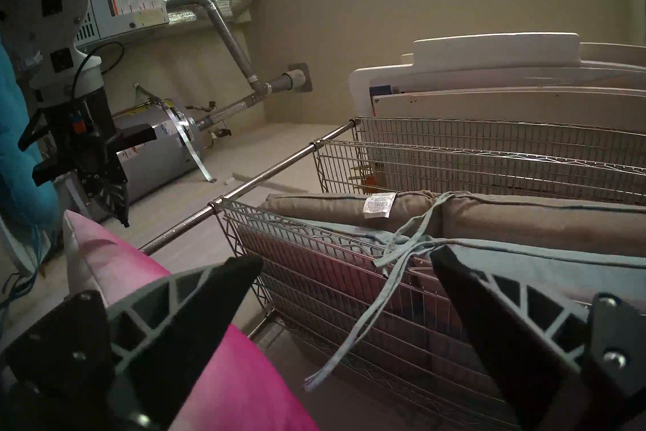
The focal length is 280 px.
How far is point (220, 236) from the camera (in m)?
1.51
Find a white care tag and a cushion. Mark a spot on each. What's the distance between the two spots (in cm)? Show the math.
White care tag: at (377, 205), depth ≈ 52.9 cm
Cushion: at (610, 228), depth ≈ 34.3 cm
Difference in the image plane ≈ 32.9 cm
Depth difference = 52.9 - 34.3 = 18.6 cm
Total distance = √(difference in the image plane² + depth difference²) = √(32.9² + 18.6²) = 37.8 cm
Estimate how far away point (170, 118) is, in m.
2.01
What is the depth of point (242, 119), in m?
3.04
